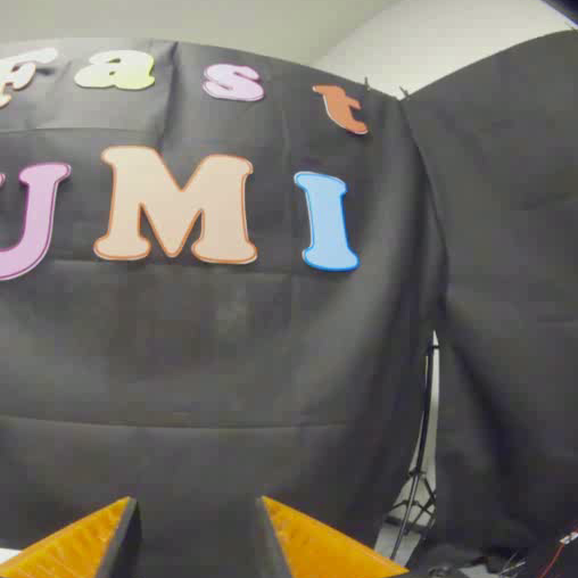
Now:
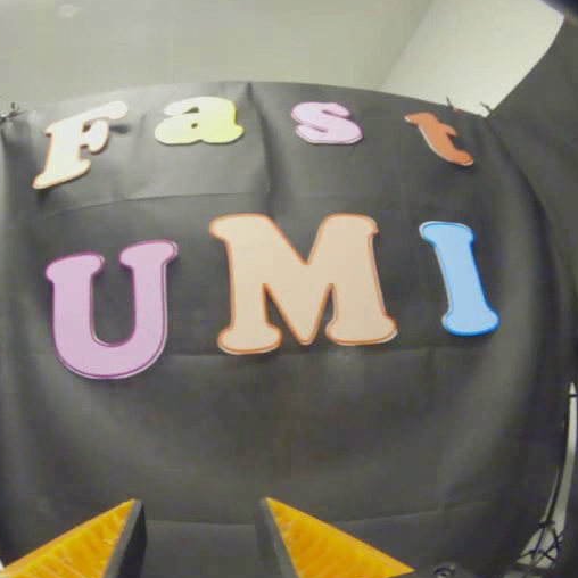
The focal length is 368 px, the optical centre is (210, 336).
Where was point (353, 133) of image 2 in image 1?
[255, 93]
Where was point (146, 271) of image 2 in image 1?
[40, 187]
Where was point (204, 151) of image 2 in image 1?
[114, 95]
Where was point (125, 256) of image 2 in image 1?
[24, 174]
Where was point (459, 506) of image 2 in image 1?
[312, 423]
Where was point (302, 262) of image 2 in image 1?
[178, 188]
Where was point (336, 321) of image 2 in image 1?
[201, 240]
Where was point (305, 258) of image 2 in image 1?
[181, 186]
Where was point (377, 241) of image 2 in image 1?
[250, 180]
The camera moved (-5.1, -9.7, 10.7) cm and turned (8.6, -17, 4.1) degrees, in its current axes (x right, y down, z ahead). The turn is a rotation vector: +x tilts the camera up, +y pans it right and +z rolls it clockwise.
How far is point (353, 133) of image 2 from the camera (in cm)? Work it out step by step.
Match in image 1: (255, 93)
Lens distortion: too large to triangulate
Estimated depth: about 92.9 cm
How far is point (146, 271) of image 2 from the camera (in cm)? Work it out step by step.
Match in image 1: (40, 187)
Lens distortion: too large to triangulate
Estimated depth: about 81.5 cm
